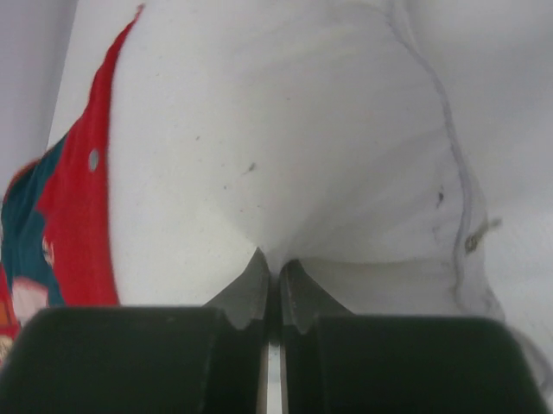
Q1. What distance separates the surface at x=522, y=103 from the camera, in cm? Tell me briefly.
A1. In this image, the depth of the surface at x=522, y=103 is roughly 20.8 centimetres.

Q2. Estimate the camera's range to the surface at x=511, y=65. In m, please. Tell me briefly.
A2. The surface at x=511, y=65 lies at roughly 0.205 metres from the camera.

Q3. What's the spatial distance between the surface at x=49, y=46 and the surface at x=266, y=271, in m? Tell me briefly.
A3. The distance from the surface at x=49, y=46 to the surface at x=266, y=271 is 0.632 metres.

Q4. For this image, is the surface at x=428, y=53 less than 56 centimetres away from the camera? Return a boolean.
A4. true

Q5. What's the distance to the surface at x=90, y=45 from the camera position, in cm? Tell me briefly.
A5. Looking through the camera, the surface at x=90, y=45 is about 51.2 centimetres away.

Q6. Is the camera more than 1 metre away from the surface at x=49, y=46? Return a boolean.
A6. false

